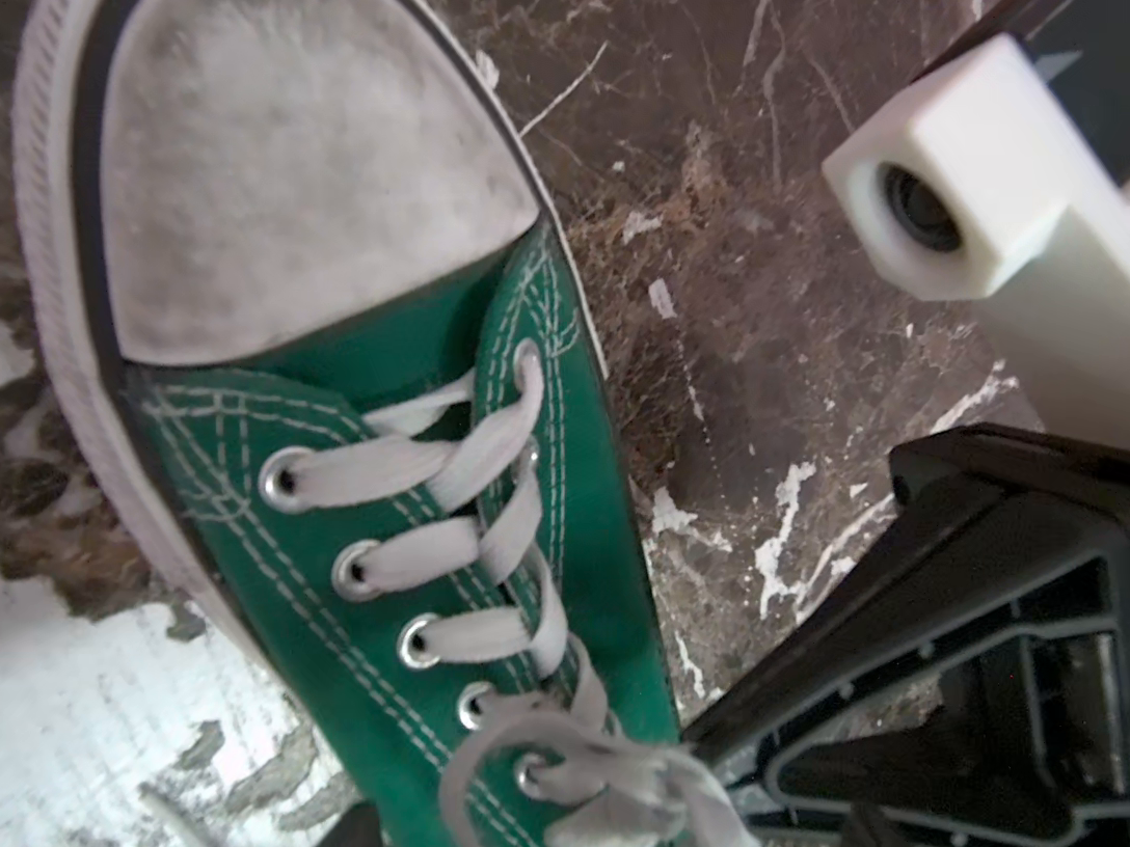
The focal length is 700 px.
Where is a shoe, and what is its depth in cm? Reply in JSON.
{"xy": [318, 339], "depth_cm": 10.3}
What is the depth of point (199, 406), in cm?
9.7
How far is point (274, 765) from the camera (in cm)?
14.5
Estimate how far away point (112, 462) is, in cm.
10.4
